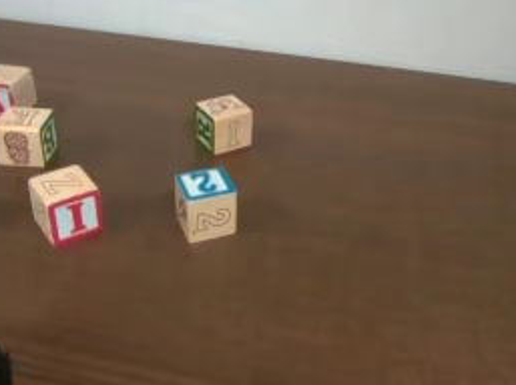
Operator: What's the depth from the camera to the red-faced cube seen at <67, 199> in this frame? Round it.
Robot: 14in, roughly.
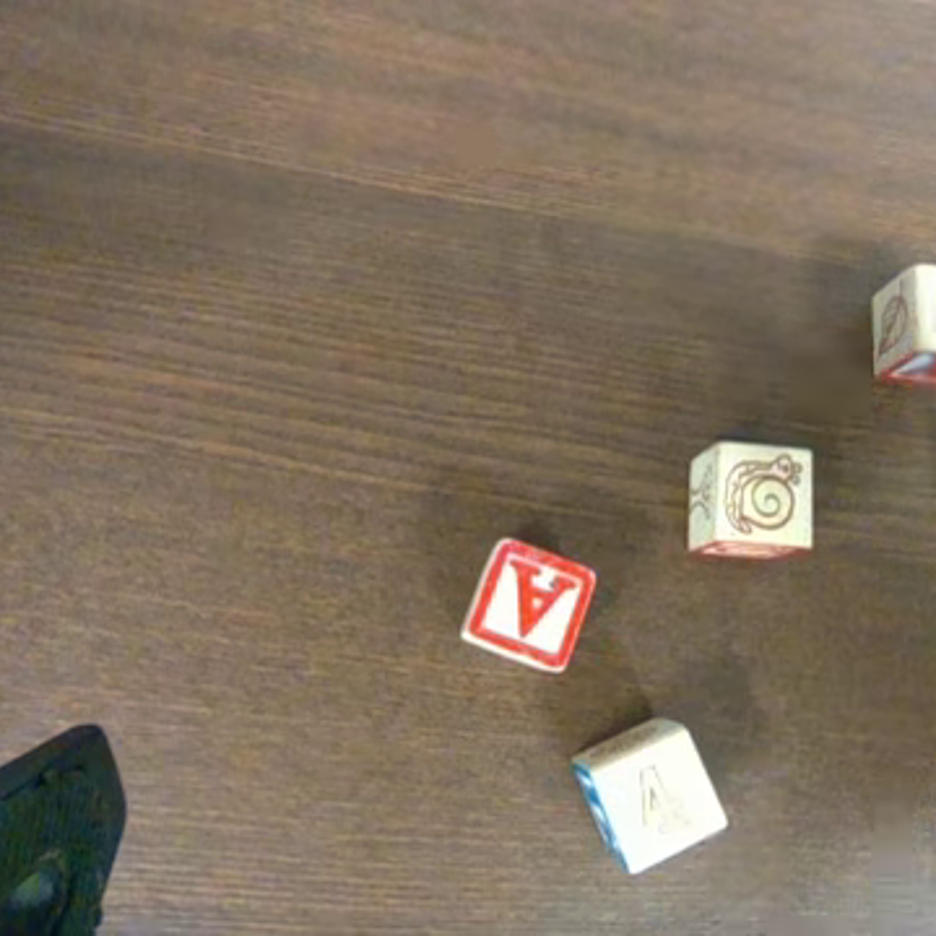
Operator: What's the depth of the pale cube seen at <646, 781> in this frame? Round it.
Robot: 9in, roughly.
